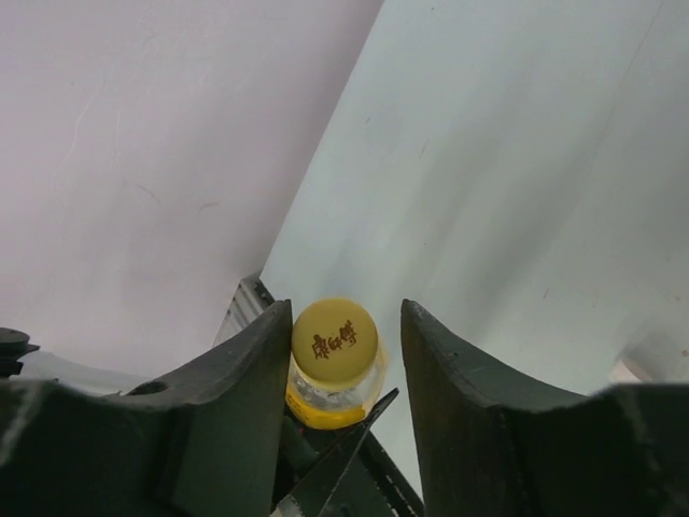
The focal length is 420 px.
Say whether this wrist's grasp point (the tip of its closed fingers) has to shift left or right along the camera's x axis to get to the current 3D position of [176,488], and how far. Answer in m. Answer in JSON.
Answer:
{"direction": "left", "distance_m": 0.024}

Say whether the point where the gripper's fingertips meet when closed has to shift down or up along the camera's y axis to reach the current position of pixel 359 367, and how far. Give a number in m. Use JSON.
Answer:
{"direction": "down", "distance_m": 0.019}

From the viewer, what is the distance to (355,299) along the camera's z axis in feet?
1.82

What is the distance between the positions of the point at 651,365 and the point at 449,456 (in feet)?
0.96

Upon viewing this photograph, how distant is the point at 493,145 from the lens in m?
0.44

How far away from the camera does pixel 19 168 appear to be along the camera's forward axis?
573mm

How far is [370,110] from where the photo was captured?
0.62 m

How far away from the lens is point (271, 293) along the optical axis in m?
0.73

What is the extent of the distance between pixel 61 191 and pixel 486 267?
23.56 inches

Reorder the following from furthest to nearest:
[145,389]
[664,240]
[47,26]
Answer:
[47,26] > [664,240] > [145,389]

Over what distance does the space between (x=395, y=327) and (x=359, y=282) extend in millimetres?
93

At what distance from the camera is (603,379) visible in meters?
0.32

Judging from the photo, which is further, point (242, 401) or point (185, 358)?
point (185, 358)

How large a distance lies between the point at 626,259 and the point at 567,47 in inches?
8.52

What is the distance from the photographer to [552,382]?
1.129 feet

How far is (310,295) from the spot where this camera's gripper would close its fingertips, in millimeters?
489

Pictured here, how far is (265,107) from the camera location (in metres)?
0.70

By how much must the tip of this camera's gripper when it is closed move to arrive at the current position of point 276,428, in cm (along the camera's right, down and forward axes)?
(-1.9, 3.0, -3.1)

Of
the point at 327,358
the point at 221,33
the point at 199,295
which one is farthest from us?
the point at 199,295

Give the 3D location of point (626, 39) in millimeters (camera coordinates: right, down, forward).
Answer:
(239, -191, 359)

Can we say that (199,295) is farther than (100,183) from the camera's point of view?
Yes

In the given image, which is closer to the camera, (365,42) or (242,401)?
(242,401)

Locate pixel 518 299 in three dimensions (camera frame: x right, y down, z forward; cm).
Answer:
(15.4, 3.5, 38.3)

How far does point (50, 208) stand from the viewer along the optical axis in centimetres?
61.1

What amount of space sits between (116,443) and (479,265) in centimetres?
40.7

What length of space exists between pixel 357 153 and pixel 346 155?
0.03m

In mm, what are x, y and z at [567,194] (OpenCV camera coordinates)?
(193, -59, 369)
